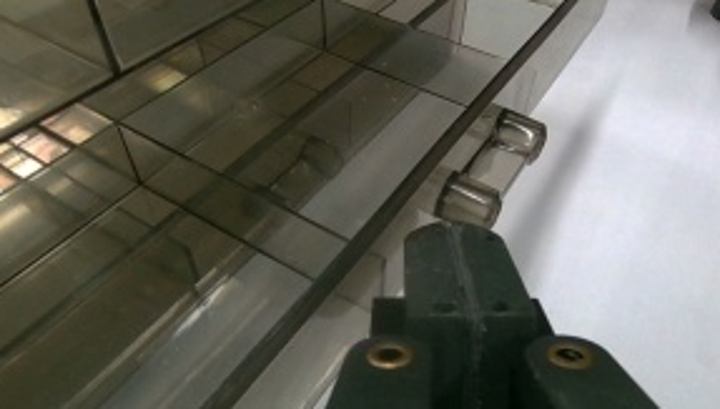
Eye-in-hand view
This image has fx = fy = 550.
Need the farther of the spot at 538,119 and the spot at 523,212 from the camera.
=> the spot at 538,119
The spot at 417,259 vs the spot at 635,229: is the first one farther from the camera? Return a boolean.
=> false
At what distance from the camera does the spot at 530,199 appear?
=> about 7 in
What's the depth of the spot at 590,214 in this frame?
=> about 7 in
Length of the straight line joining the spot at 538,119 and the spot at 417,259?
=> about 6 in
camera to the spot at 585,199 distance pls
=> about 7 in
